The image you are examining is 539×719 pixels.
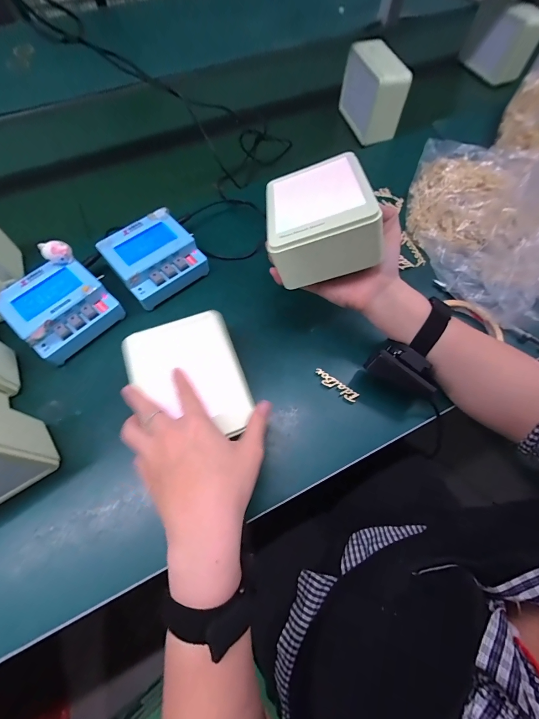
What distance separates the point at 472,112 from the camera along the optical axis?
0.792m

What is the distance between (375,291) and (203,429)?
0.215 metres

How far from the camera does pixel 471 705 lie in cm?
11.7

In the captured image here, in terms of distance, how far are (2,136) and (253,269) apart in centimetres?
50.0

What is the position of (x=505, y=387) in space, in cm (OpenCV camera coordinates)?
(24.6, 2.9, 32.6)

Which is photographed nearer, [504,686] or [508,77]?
[504,686]

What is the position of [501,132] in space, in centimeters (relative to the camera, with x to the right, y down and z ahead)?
(41.1, -40.3, 55.6)

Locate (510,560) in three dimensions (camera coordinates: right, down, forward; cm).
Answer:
(13.1, 11.0, 17.1)

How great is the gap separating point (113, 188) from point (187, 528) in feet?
1.691

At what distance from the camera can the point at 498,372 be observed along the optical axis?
32.7 centimetres

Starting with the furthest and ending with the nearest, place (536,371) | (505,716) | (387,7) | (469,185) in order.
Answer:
(387,7) > (469,185) > (536,371) > (505,716)

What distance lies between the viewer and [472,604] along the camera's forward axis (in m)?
0.170

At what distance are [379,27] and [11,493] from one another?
4.530 feet

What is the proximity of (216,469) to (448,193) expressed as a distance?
0.516m

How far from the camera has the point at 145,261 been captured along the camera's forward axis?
385 millimetres

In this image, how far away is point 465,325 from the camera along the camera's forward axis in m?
0.331

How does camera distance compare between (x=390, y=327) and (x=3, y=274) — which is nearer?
(x=390, y=327)

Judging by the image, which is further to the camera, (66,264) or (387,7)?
(387,7)

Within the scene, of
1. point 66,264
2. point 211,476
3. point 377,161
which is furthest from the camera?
point 377,161

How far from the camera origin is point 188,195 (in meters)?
0.486

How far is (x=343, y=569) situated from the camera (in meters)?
0.374

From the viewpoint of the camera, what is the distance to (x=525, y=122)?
21.32 inches

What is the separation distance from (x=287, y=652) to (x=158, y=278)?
461 millimetres
